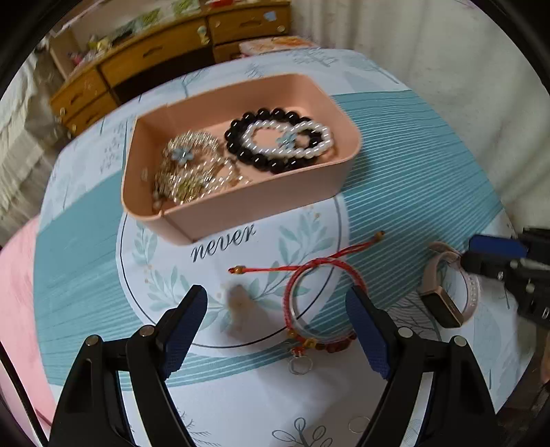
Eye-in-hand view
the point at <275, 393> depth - 0.113 m
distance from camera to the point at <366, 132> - 0.193 m
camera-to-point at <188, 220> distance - 0.127 m
